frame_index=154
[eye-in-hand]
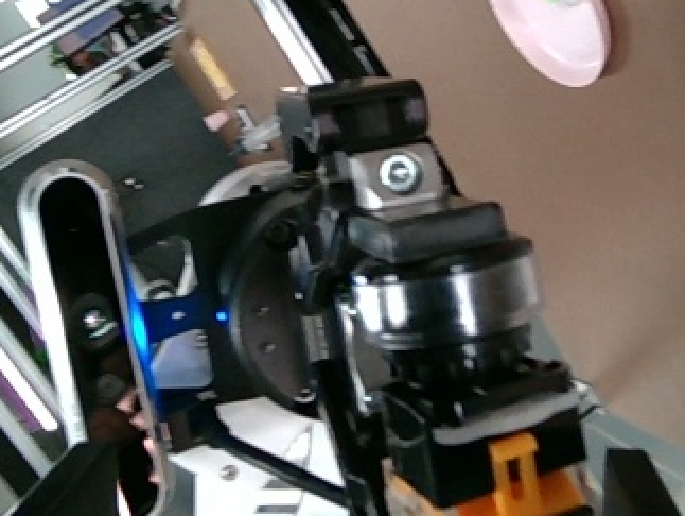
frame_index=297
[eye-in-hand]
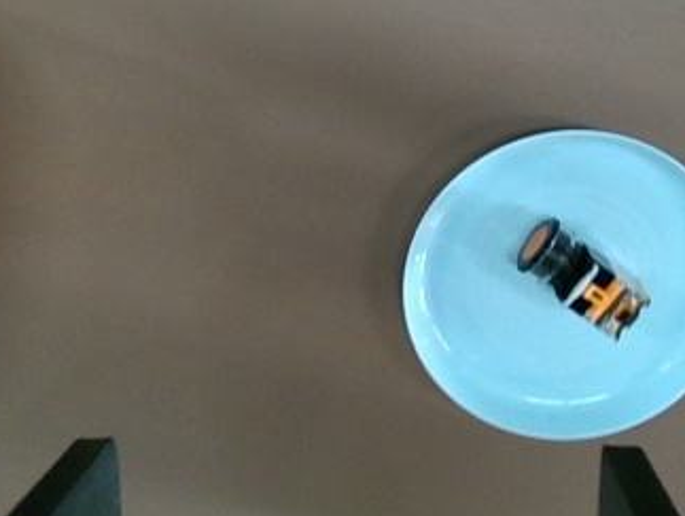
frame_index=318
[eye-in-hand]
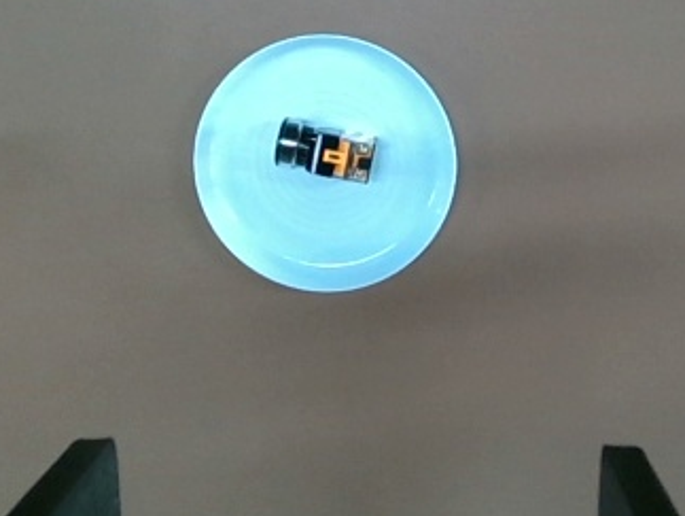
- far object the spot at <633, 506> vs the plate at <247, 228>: plate at <247, 228>
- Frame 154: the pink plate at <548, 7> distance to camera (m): 0.82
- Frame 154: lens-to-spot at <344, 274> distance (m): 0.20
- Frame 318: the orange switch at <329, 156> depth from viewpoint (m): 0.56
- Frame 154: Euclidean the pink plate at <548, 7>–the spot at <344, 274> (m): 0.71
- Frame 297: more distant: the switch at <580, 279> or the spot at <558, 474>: spot at <558, 474>
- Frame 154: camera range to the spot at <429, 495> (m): 0.14
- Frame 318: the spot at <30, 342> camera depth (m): 0.65
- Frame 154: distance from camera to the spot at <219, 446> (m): 0.29
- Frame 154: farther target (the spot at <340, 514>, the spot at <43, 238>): spot at <340, 514>
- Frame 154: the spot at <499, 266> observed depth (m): 0.14
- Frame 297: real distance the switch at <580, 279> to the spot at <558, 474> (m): 0.15
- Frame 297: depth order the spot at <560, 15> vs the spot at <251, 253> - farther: spot at <251, 253>
